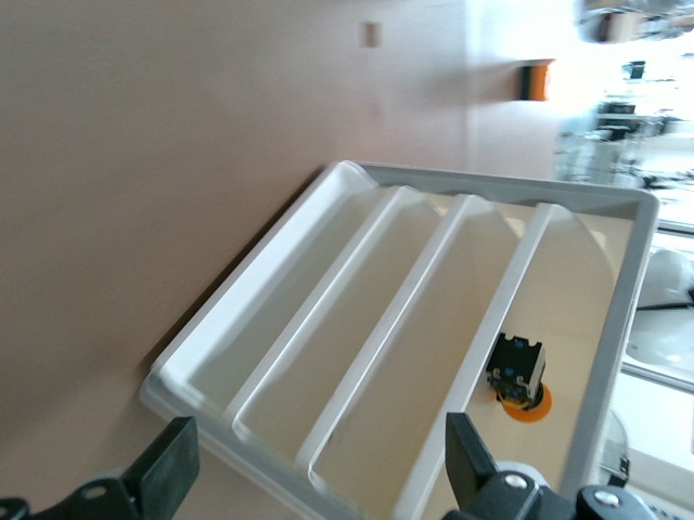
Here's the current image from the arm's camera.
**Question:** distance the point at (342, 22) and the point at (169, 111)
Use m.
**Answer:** About 0.216 meters.

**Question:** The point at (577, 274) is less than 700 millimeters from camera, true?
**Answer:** Yes

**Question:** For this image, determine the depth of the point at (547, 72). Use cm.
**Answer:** It's 84.7 centimeters away.

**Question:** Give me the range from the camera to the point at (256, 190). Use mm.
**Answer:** I'd say 367 millimeters.

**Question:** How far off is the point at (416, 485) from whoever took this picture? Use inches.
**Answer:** Somewhere near 8.9 inches.

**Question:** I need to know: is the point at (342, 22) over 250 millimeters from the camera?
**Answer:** Yes

